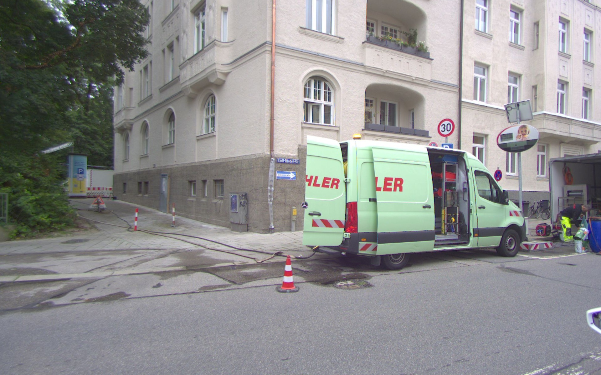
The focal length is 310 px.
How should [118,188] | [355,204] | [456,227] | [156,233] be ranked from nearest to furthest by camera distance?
[355,204] < [456,227] < [156,233] < [118,188]

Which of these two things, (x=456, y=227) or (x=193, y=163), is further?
(x=193, y=163)

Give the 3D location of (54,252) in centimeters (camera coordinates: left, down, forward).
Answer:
(635, 153, 788)

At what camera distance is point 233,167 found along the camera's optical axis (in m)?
12.5

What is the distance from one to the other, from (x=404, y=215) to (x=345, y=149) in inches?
70.0

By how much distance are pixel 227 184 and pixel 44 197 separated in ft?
22.5

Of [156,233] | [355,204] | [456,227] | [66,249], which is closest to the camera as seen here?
[355,204]

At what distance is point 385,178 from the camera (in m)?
6.12

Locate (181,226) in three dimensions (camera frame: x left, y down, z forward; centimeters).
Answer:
(512, 148, 1295)

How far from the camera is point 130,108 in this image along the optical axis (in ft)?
78.2

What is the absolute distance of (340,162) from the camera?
20.7 feet

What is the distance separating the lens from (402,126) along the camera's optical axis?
44.9ft

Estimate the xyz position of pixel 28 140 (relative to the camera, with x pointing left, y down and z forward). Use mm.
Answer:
(11536, -1994, 12972)

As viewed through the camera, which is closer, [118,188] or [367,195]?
[367,195]

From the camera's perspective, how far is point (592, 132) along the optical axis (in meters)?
20.1

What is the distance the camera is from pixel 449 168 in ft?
25.5

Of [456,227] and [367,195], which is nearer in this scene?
[367,195]

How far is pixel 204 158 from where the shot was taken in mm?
14699

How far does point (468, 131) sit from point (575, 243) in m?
8.45

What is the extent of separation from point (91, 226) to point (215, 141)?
20.6 feet

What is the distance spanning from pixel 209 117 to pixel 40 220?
7824 millimetres

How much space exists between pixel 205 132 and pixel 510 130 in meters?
12.1

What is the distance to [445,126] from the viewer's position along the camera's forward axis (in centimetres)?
1003
